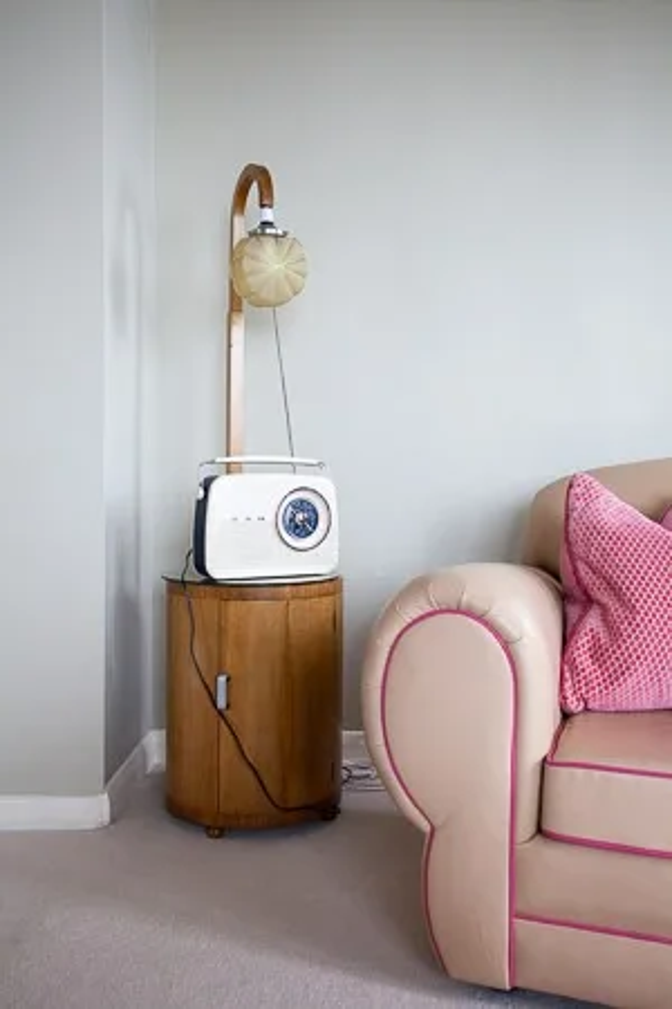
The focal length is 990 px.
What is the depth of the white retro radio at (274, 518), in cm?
216.4
